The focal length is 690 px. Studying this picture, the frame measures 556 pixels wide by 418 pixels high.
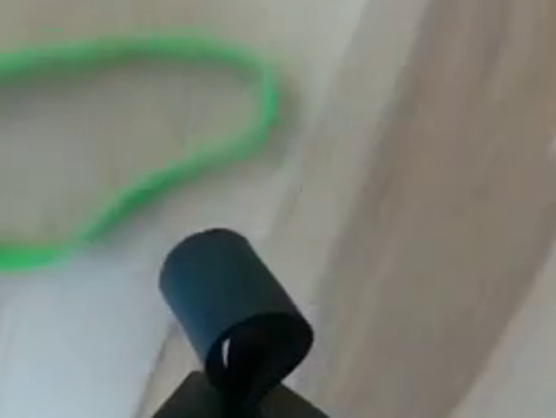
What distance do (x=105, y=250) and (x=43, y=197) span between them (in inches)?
0.62

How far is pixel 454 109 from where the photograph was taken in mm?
135

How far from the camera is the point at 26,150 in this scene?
0.123 meters

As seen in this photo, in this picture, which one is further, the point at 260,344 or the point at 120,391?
the point at 120,391

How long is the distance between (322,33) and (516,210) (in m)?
0.052

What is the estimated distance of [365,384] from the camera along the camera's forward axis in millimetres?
152

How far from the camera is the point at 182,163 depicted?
129 millimetres

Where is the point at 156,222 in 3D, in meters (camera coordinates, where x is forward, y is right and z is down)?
(0.132, -0.024, 0.003)

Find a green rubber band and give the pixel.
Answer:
(60, 150)

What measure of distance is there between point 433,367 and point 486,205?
0.121ft

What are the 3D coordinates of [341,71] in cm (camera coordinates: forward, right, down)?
(12.9, 1.1, -2.4)

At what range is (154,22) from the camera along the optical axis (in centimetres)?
12.0

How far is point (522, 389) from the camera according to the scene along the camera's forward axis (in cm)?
15.9

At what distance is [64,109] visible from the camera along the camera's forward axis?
0.401 feet

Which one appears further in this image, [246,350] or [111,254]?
[111,254]

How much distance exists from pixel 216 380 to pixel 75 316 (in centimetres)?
5.4

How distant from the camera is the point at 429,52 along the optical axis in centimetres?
13.1

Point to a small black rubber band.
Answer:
[229, 306]

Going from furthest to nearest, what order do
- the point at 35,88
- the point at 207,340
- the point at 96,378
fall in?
the point at 96,378 > the point at 35,88 > the point at 207,340
